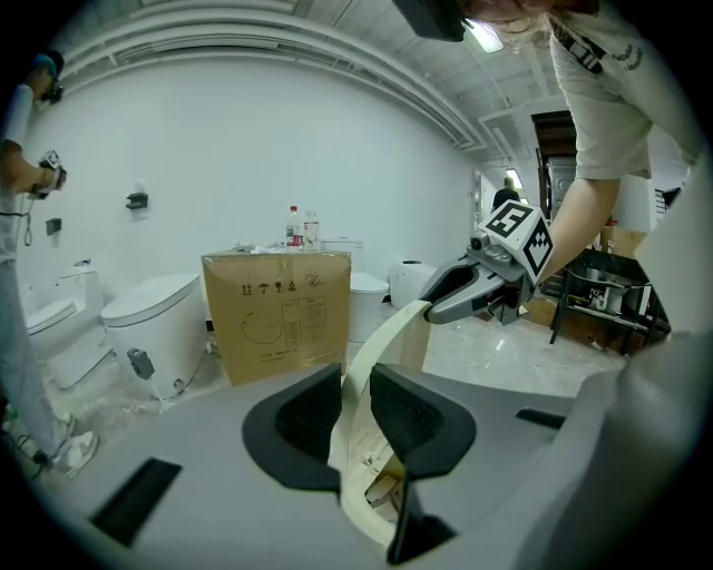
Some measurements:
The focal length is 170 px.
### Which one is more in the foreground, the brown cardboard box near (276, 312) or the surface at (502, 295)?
the surface at (502, 295)

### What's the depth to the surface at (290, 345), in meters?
around 0.642 m

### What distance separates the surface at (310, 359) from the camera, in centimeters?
around 70.8 cm

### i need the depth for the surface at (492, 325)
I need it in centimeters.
around 142.2 cm

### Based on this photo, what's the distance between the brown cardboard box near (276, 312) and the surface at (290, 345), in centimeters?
around 16.0 cm

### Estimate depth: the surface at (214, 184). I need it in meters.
around 0.946 m

